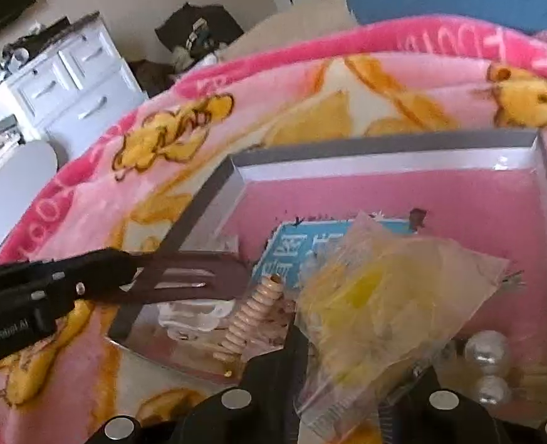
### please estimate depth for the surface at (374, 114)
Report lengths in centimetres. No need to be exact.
42 cm.

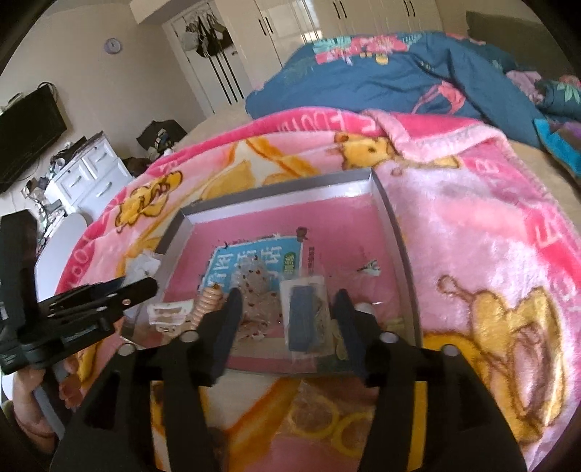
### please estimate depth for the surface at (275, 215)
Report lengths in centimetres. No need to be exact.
31 cm.

